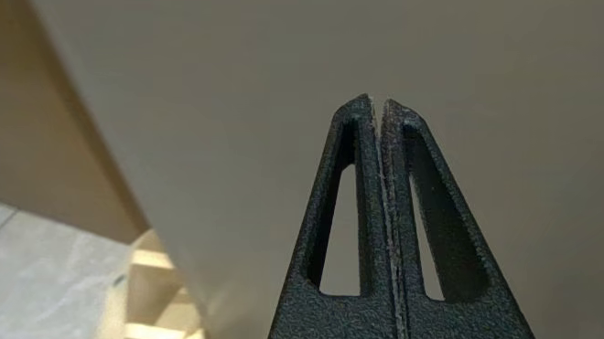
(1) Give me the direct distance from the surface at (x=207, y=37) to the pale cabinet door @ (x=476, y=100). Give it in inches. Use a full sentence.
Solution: The real-world distance between the surface at (x=207, y=37) and the pale cabinet door @ (x=476, y=100) is approximately 8.2 inches.
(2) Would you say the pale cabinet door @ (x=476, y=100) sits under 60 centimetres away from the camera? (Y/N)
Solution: Y.
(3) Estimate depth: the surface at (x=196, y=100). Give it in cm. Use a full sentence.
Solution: In this image, the depth of the surface at (x=196, y=100) is roughly 52.5 centimetres.
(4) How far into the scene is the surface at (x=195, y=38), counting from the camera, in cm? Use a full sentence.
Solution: The surface at (x=195, y=38) lies at roughly 45.8 centimetres from the camera.
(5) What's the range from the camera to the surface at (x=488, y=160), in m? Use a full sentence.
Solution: The estimated depth of the surface at (x=488, y=160) from the camera is 0.398 metres.
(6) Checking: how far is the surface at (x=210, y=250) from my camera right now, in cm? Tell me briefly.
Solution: The surface at (x=210, y=250) sits 78.1 centimetres from the camera.
